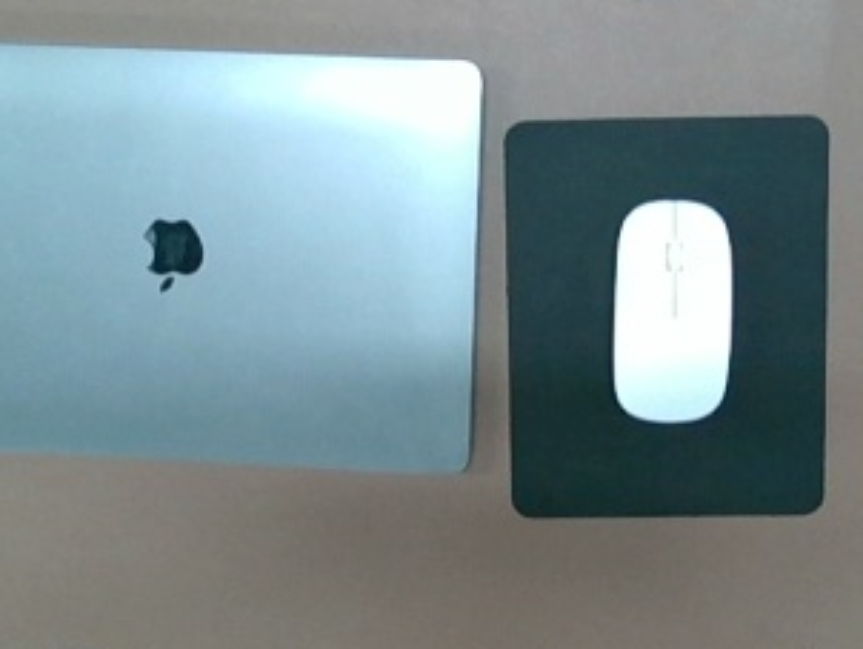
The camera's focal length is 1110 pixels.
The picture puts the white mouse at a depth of 569 mm.
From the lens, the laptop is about 561 mm away.
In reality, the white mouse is 59 mm wide.
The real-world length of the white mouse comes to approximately 114 mm.
